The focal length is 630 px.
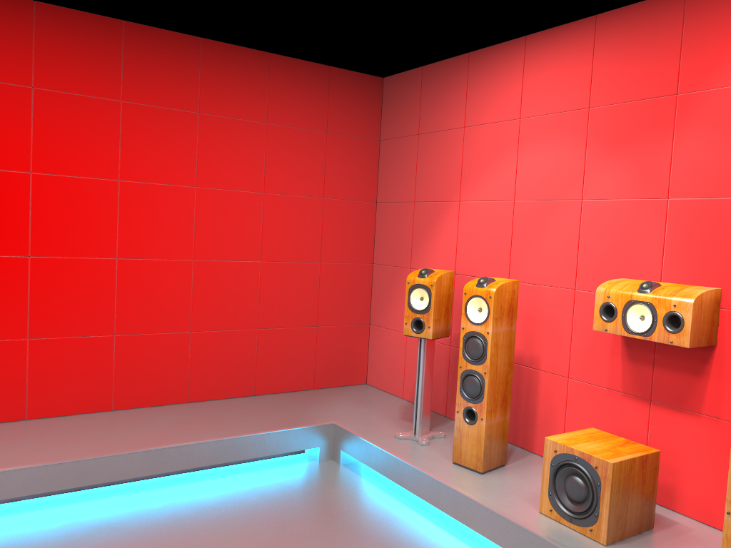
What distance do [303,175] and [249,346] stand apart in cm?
133

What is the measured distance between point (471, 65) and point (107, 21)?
91.9 inches

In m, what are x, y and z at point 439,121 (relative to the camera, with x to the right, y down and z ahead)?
(0.53, -1.08, 4.51)

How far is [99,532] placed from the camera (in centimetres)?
304

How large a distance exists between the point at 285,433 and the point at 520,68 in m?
2.68

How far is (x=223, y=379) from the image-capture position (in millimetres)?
4548

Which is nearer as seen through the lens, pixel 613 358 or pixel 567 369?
pixel 613 358

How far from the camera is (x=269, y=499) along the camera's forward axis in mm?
3517

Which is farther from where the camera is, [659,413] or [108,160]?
[108,160]

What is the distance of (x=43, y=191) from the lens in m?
3.81

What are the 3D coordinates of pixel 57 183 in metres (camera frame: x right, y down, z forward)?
(-1.87, -0.55, 3.85)

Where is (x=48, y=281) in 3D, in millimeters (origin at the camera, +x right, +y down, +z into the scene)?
(-1932, 46, 3864)

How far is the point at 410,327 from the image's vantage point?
12.6 ft

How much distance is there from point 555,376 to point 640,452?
35.0 inches

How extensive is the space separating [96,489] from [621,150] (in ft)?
11.1

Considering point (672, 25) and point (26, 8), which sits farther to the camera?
point (26, 8)

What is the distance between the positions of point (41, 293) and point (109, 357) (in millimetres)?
579

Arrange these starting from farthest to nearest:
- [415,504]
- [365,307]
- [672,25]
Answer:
[365,307], [415,504], [672,25]

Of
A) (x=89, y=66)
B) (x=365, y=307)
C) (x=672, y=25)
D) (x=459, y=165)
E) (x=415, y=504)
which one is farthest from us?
(x=365, y=307)

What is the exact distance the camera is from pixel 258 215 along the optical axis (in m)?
4.59

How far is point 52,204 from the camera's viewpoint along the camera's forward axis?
3840mm

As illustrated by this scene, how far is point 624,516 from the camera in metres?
2.71

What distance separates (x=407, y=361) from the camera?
4788mm
